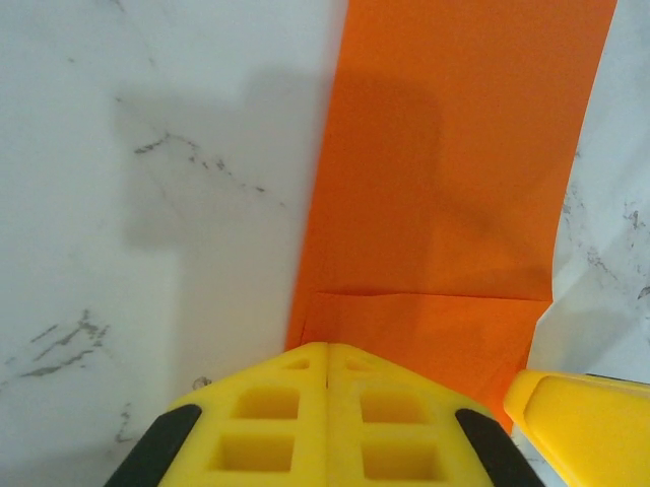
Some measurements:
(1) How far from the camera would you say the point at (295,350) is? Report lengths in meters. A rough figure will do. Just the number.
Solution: 0.09
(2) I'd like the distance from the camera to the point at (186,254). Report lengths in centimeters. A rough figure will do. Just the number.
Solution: 7
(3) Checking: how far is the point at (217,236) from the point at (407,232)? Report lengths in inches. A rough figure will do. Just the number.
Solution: 2
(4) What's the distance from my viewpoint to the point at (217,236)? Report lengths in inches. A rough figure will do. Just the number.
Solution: 3
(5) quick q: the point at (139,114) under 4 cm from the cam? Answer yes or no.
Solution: No
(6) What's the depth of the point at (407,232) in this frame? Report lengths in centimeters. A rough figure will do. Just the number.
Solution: 10
